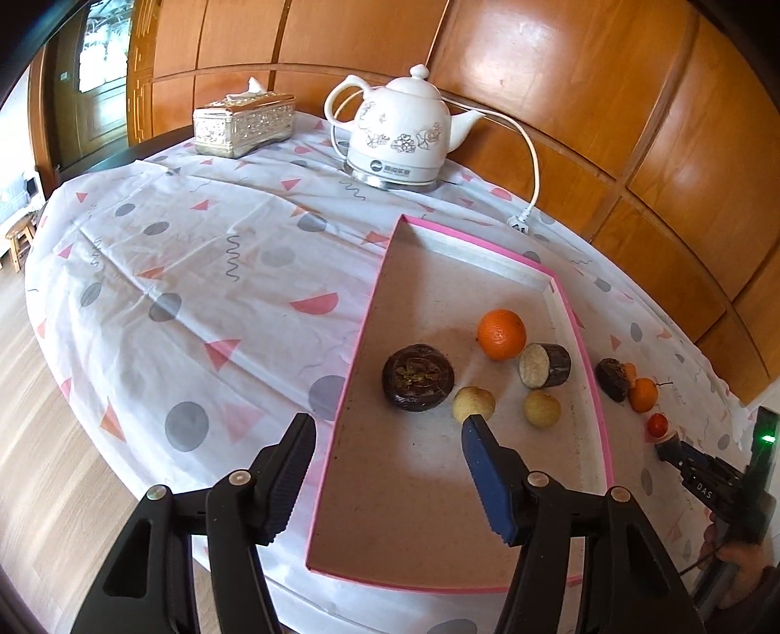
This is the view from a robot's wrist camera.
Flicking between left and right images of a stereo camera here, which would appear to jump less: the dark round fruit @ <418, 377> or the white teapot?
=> the white teapot
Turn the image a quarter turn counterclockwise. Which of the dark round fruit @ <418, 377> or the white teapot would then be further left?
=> the white teapot
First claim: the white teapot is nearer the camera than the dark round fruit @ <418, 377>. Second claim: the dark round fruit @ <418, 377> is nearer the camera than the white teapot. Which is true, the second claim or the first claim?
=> the second claim
